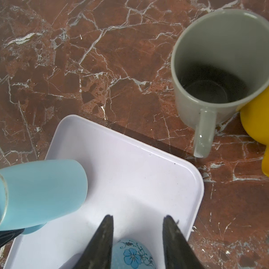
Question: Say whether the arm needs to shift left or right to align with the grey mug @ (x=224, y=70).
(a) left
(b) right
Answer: b

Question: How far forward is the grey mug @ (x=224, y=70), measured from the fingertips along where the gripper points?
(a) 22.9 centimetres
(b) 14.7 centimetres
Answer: b

